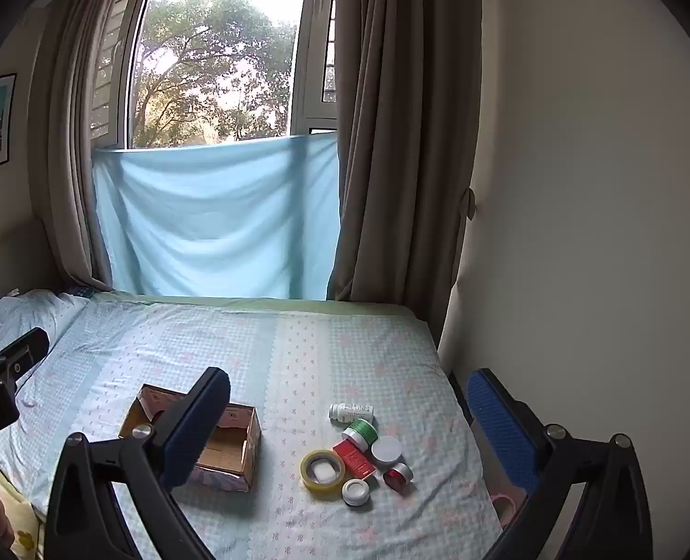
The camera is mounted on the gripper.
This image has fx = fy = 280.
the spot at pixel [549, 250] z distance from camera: 0.555 meters
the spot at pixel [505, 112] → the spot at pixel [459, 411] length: 0.922 meters
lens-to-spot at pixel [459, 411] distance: 0.672 meters
